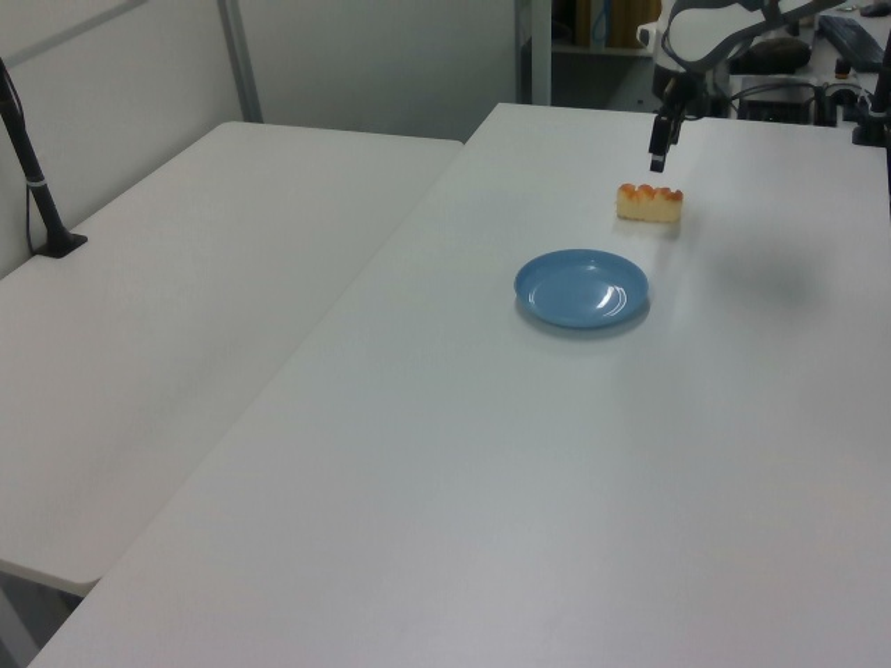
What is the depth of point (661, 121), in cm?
129.1
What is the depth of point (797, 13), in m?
1.008
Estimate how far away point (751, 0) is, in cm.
103.4
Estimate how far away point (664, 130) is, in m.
1.296
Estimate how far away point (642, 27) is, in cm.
130.4
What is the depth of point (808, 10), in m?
0.999
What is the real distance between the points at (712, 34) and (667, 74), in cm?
19.2
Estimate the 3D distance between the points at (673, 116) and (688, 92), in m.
0.041
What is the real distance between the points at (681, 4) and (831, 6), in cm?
19.0
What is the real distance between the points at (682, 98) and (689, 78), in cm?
3.2
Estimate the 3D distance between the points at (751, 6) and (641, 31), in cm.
29.0
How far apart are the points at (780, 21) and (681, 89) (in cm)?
26.0
